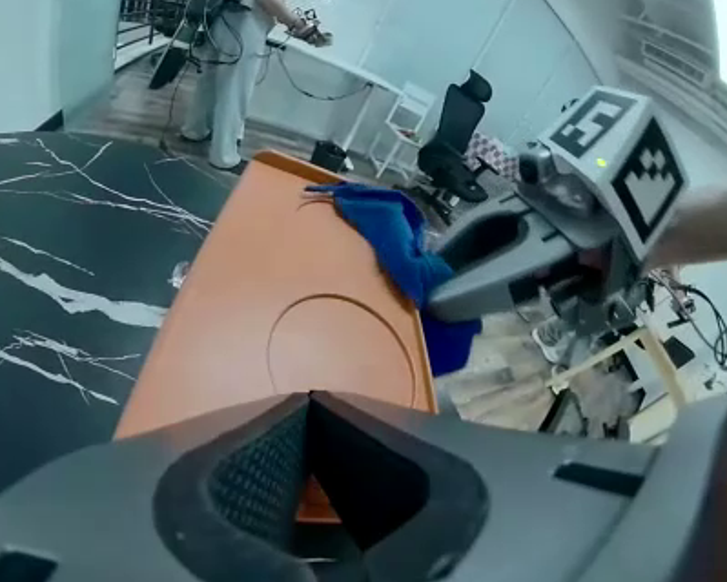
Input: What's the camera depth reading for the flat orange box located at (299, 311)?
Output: I'd estimate 141mm.
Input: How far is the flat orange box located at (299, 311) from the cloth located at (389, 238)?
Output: It comes to 91mm.
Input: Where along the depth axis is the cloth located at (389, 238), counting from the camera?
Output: Estimated at 198mm.
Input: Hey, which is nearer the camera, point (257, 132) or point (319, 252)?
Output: That would be point (319, 252).
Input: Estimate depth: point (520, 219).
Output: The camera is 187mm from point (520, 219).
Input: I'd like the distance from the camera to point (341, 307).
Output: Around 155mm.
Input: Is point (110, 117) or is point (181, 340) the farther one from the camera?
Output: I'd go with point (110, 117).
